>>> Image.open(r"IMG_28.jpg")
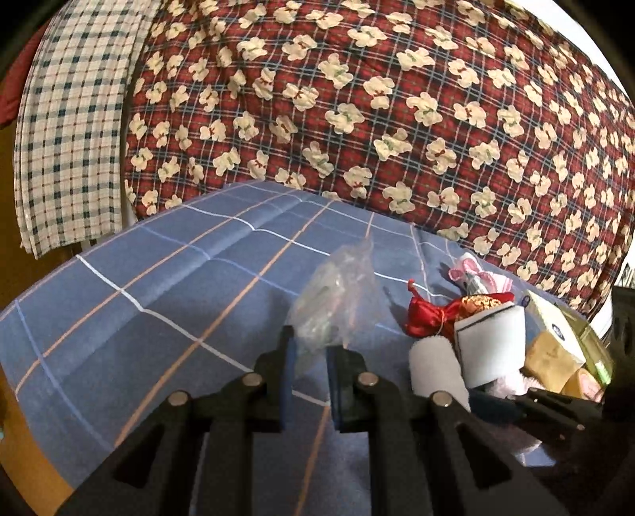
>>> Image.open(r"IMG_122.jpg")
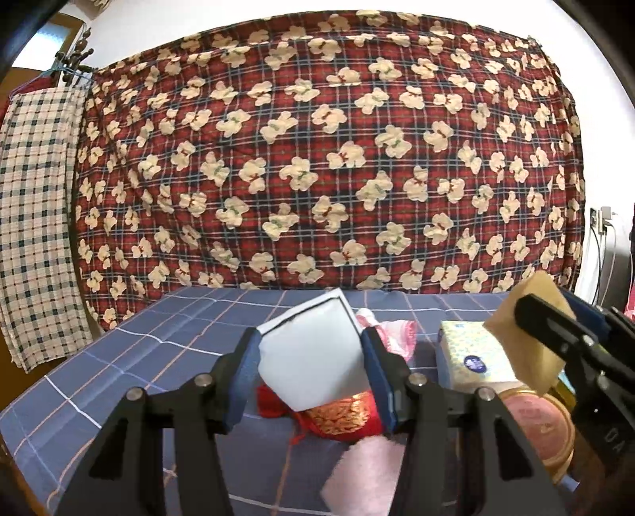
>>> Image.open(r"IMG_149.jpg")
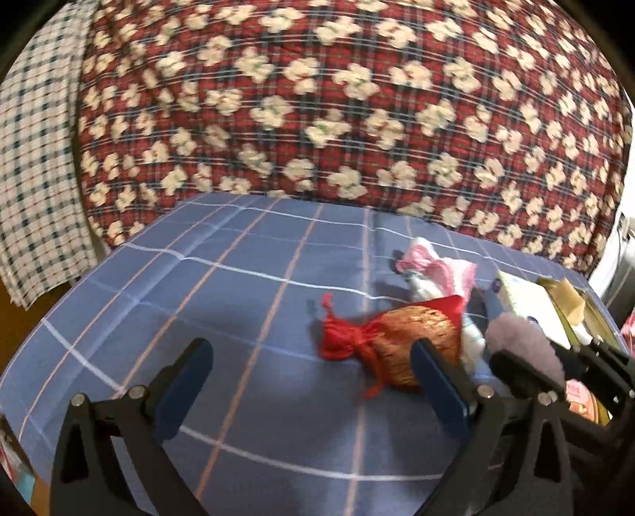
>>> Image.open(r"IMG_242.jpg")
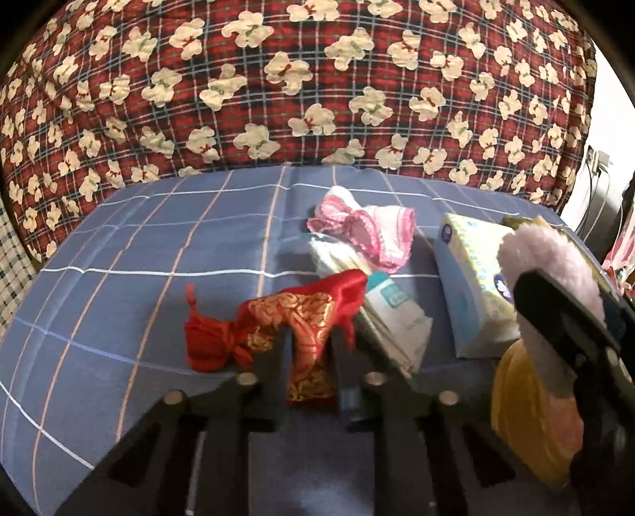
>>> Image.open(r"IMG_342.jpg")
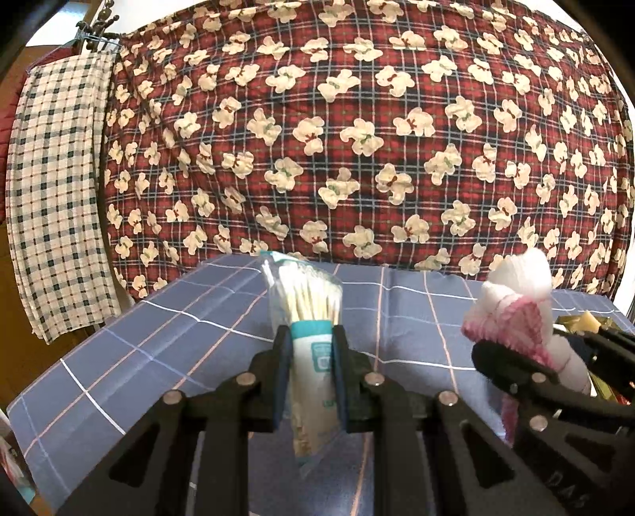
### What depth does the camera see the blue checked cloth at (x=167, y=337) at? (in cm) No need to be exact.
Maybe 26 cm.

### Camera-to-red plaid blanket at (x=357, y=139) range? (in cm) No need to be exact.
Roughly 38 cm from the viewpoint.

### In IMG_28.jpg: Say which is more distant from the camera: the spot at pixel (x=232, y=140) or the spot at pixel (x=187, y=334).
The spot at pixel (x=232, y=140) is further away.

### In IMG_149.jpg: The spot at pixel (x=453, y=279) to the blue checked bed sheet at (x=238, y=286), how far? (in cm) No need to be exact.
Straight line: 24 cm.

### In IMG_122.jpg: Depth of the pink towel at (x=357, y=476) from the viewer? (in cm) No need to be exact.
Roughly 11 cm from the viewpoint.

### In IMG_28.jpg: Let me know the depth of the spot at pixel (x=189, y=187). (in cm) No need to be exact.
I'd say 59 cm.

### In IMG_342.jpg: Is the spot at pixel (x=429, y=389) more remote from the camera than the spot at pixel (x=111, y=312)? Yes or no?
No

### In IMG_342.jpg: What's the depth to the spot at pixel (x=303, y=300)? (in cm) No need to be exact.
I'd say 13 cm.

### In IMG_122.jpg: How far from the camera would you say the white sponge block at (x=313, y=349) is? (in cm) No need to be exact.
About 11 cm.

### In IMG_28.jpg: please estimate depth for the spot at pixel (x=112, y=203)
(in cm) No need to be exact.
The camera is 55 cm from the spot at pixel (x=112, y=203).

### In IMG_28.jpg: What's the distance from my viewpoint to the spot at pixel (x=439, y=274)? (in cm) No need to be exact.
It's roughly 32 cm from the lens.

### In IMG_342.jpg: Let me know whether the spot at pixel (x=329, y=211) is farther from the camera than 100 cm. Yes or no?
No

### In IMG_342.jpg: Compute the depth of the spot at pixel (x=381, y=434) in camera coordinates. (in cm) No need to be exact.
5 cm from the camera.

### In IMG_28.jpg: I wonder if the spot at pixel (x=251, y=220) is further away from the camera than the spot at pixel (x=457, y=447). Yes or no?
Yes

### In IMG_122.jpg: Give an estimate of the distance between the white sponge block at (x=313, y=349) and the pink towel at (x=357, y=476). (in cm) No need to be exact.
Approximately 10 cm.

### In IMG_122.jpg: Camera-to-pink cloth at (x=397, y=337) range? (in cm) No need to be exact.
The camera is 27 cm from the pink cloth at (x=397, y=337).

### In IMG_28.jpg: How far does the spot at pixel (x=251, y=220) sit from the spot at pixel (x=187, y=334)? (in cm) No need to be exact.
Approximately 21 cm.

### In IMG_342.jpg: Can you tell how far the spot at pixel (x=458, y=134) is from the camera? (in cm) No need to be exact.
About 33 cm.

